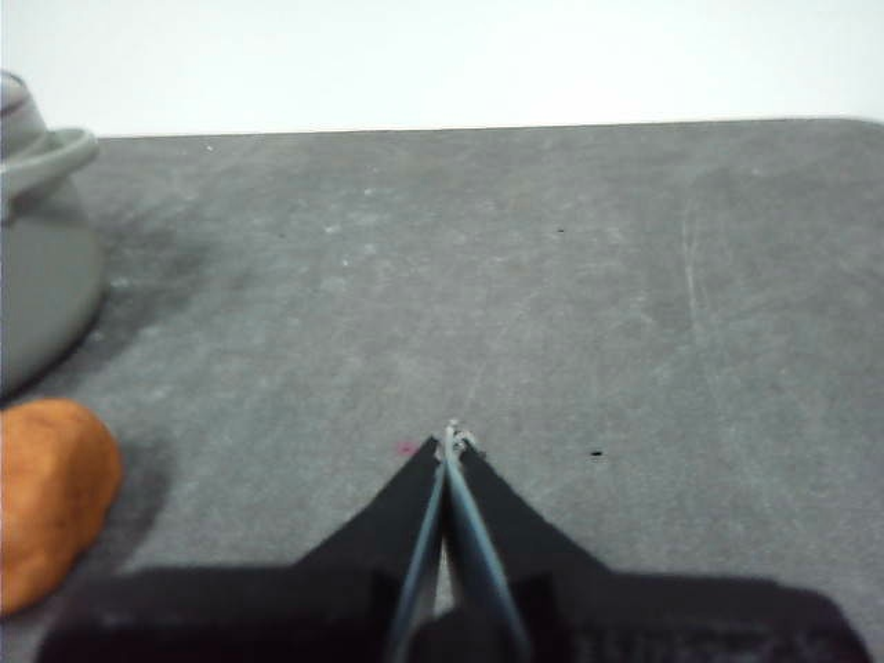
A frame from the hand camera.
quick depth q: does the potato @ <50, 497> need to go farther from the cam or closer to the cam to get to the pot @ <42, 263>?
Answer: farther
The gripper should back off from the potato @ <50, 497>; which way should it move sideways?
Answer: right
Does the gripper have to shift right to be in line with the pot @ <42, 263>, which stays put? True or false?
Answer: false
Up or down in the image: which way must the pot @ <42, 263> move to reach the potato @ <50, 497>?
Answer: down
